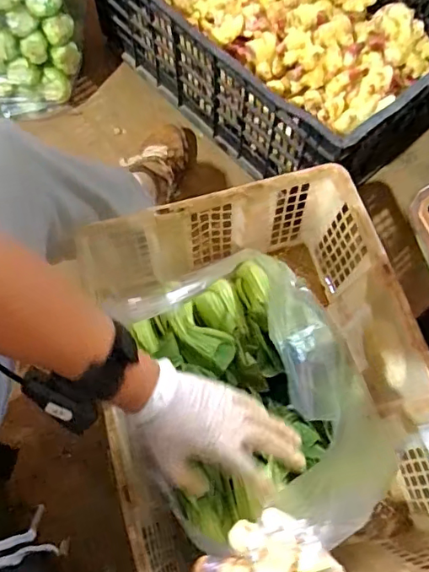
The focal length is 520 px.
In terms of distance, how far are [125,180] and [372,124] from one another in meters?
0.35

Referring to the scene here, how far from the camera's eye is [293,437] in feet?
1.62

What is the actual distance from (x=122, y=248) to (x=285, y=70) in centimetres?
46.6

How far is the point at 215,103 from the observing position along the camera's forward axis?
90.5cm

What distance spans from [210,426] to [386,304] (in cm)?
27.2

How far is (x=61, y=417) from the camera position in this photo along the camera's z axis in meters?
0.44

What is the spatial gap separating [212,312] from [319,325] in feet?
0.45

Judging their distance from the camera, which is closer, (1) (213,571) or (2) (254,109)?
(1) (213,571)

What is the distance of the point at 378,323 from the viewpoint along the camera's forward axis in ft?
2.05

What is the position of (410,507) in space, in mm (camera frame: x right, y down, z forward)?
(244, 280, 650)

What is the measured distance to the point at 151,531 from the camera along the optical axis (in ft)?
1.79

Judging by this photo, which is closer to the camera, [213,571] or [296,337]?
[213,571]

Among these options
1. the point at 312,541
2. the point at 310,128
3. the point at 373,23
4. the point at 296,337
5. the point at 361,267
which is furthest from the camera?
the point at 373,23

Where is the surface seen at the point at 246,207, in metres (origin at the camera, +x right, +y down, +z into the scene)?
(0.039, -0.098, 0.666)

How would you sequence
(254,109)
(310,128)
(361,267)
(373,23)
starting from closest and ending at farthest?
(361,267), (310,128), (254,109), (373,23)

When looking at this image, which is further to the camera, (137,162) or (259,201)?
(137,162)

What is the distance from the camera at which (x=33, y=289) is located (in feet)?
1.11

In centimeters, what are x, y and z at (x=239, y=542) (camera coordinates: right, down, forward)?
(1.6, 16.3, 32.0)

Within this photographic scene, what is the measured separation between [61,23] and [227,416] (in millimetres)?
738

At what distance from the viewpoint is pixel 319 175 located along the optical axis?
67.2 cm

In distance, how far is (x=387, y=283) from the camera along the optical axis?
0.61 meters

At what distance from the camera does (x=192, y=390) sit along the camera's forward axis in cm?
47.4

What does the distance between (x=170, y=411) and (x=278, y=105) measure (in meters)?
0.50
